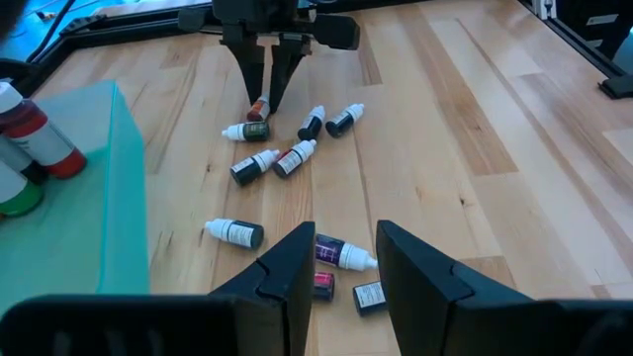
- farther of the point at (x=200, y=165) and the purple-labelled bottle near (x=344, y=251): the point at (x=200, y=165)
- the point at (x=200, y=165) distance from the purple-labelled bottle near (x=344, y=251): 18cm
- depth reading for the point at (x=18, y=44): 54cm
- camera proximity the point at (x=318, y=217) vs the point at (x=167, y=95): the point at (x=318, y=217)
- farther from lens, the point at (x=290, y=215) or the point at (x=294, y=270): the point at (x=290, y=215)
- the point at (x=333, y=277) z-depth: 22cm
